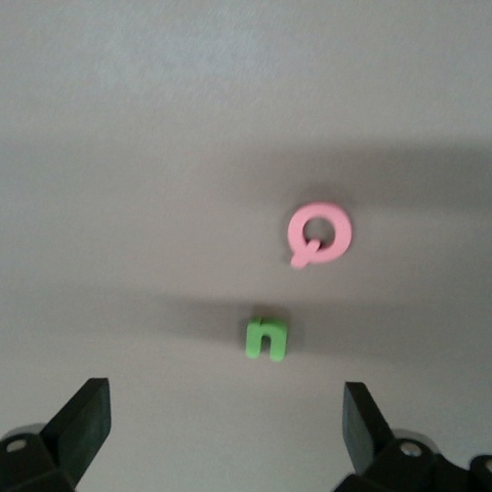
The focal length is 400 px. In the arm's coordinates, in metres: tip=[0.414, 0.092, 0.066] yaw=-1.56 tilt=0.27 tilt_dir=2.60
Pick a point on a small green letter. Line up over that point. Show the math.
Small green letter: at (273, 328)
Where the gripper would land: (252, 317)
Offset right in the image: about 0.012 m
Offset up in the image: about -0.004 m
Image right, in the arm's axes = (cos(yaw), sin(yaw)) = (cos(-1.56), sin(-1.56)) = (0.011, -1.000)
Image up, in the arm's axes = (-sin(yaw), cos(yaw)) = (1.000, 0.011)
Move = offset right * image right + offset up * image up = 0.012 * (0.011, -1.000) + (-0.004) * (1.000, 0.011) = (-0.004, -0.012) m
Target = tip + move = (0.414, 0.092) + (-0.004, -0.012) = (0.410, 0.080) m
Distance to move = sqrt((-0.004)^2 + (-0.012)^2) = 0.013 m
Lined up already (within 0.02 m)? 0.013 < 0.02, so yes
